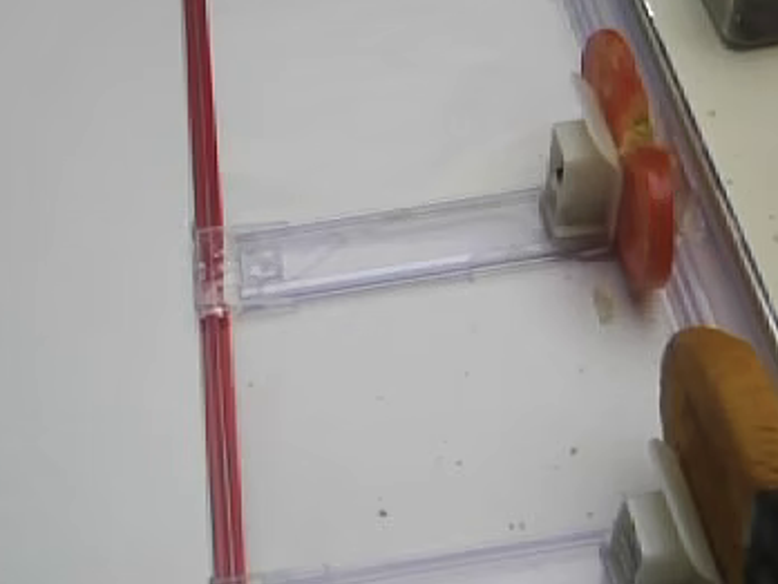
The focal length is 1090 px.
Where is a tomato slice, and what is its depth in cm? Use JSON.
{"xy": [649, 168], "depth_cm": 34.7}
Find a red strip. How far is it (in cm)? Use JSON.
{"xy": [215, 330], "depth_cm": 39.6}
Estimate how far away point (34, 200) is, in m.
0.437
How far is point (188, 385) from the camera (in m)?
0.384
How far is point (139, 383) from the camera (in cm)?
38.6
